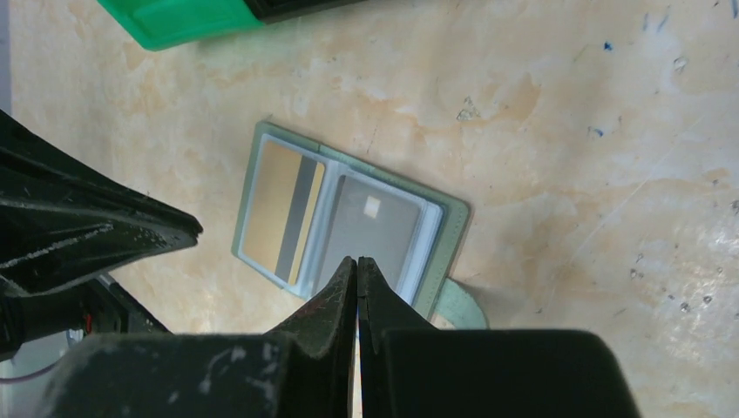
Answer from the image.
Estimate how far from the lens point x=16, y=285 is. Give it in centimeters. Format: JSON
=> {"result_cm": 16.8}
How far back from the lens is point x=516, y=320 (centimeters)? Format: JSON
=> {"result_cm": 18.3}
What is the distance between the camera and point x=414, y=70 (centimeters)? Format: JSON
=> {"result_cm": 19.8}
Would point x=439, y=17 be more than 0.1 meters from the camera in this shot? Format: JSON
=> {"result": true}
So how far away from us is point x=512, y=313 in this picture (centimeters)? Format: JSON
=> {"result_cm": 18.4}
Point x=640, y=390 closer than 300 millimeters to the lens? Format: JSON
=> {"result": true}
